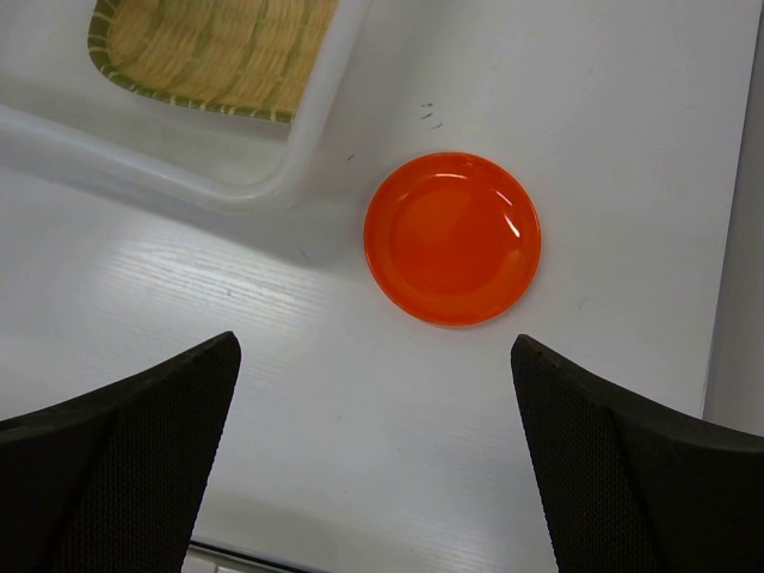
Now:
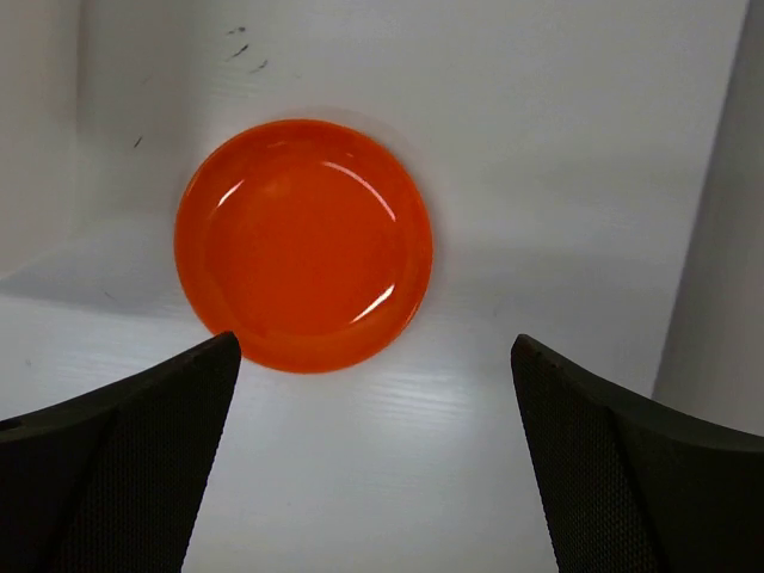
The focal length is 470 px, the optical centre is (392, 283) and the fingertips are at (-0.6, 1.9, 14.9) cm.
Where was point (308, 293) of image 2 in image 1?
[450, 269]
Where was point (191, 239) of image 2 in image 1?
[377, 219]
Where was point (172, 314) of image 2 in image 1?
[344, 275]
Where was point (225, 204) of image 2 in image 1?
[402, 201]
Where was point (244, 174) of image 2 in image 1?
[418, 184]
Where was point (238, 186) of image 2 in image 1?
[413, 191]
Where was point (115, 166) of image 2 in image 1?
[333, 169]
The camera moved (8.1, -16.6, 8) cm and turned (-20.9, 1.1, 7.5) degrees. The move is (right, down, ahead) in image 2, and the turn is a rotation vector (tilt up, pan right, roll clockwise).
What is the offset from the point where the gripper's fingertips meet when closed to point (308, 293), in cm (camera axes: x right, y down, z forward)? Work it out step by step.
Same point in image 1: (450, 269)
Lens distortion: small
Corrected for the turn = (450, 269) rotated by (20.9, -1.1, -7.5) degrees = (431, 80)
Shift in y = 80 - 293 = -213 px
Pixels from centre = 80 - 283 = -203 px
Depth = (focal length * move down - pixels from centre * move ahead) / shift = (470 * (-16.6) - (-203) * 8) / (-213) = (-7802 - (-1624)) / (-213) = -6178 / (-213) = 29.0 cm
Right of the camera = (x - centre x) * depth / focal length = (308 - 392) * 29.0 / 470 = -5.2 cm
Down from the camera = (y - centre y) * depth / focal length = (293 - 283) * 29.0 / 470 = 0.6 cm
From the fingertips = (right, down, depth) - fingertips = (-5.2, 0.6, 29.0) - (-0.6, 1.9, 14.9) = (-4.6, -1.3, 14.1) cm
Between the fingers? no
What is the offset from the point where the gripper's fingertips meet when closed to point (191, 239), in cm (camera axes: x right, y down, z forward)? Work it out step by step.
Same point in image 1: (377, 219)
Lens distortion: small
Corrected for the turn = (377, 219) rotated by (20.9, -1.1, -7.5) degrees = (344, 30)
Shift in y = 30 - 239 = -209 px
Pixels from centre = 30 - 283 = -253 px
Depth = (focal length * move down - pixels from centre * move ahead) / shift = (470 * (-16.6) - (-253) * 8) / (-209) = (-7802 - (-2024)) / (-209) = -5778 / (-209) = 27.6 cm
Right of the camera = (x - centre x) * depth / focal length = (191 - 392) * 27.6 / 470 = -11.8 cm
Down from the camera = (y - centre y) * depth / focal length = (239 - 283) * 27.6 / 470 = -2.6 cm
From the fingertips = (right, down, depth) - fingertips = (-11.8, -2.6, 27.6) - (-0.6, 1.9, 14.9) = (-11.2, -4.5, 12.7) cm
Between the fingers? no
